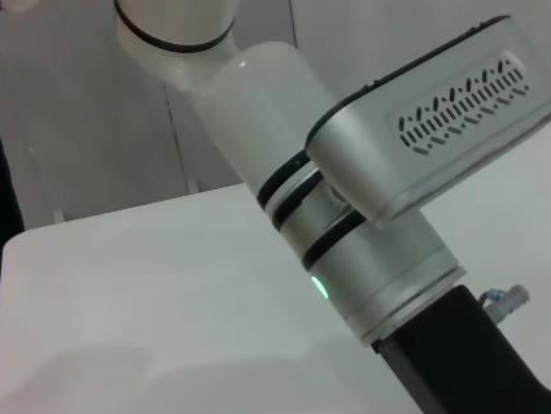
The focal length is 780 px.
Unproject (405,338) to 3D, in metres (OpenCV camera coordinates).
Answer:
(0.054, 0.055, 0.324)

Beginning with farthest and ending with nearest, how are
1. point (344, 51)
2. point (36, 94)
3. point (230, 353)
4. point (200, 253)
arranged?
point (36, 94)
point (344, 51)
point (200, 253)
point (230, 353)

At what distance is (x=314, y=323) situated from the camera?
0.572 meters

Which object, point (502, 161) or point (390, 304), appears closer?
point (390, 304)

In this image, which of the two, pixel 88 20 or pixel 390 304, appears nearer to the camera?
pixel 390 304

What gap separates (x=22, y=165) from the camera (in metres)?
2.082

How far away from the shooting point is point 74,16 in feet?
6.365

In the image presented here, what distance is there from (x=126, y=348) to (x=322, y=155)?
32.3 centimetres

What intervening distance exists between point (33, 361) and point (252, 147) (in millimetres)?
302

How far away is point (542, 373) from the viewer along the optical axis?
49.2 centimetres

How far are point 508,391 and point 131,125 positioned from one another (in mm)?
1860

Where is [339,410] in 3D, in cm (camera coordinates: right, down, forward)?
(4.0, 12.8, 48.5)

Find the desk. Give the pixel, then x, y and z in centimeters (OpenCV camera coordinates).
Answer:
(148, 321), at (-9.6, 8.7, 60.1)

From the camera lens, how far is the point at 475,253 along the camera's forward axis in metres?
0.633

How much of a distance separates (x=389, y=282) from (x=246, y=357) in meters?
0.240

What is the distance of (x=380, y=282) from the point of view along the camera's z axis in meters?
0.327

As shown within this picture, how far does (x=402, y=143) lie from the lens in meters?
0.292

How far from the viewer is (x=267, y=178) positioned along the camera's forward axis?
35.2 centimetres
